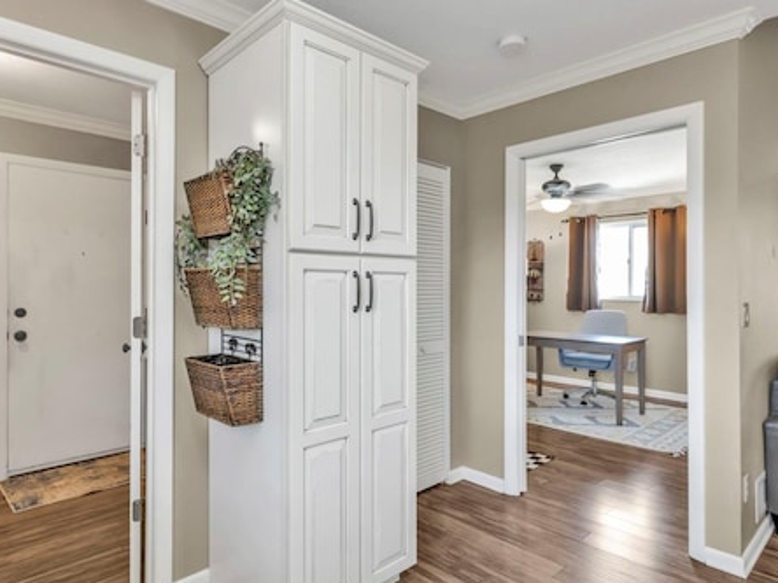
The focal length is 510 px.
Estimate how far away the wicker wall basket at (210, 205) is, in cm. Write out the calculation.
Edges: (207, 172), (207, 239)
True size ≈ 24.3 cm
Size in pixels = 239 - 172 = 67 px
Distance = focal length · true size / size in pixels = 510 · 24.3 / 67 = 185.0 cm
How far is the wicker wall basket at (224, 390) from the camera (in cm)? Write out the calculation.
Edges: (190, 390), (262, 390)
True size ≈ 25.6 cm
Size in pixels = 262 - 190 = 72 px
Distance = focal length · true size / size in pixels = 510 · 25.6 / 72 = 181.3 cm
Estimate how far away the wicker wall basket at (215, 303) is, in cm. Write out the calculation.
Edges: (188, 295), (262, 295)
True size ≈ 26.8 cm
Size in pixels = 262 - 188 = 74 px
Distance = focal length · true size / size in pixels = 510 · 26.8 / 74 = 184.7 cm
